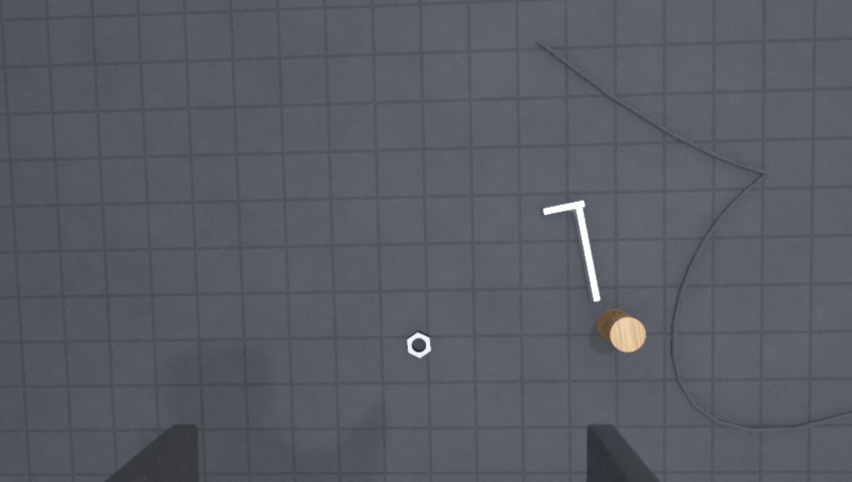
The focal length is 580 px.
fingertip-to-hex key distance (cm):
29.8
the cylinder sideways correction (cm):
13.4 to the right
horizontal and vertical end effector correction for the surface at (526, 174) (cm):
7.7 to the right / 8.7 up
the surface at (436, 350) horizontal side vs hand:
right
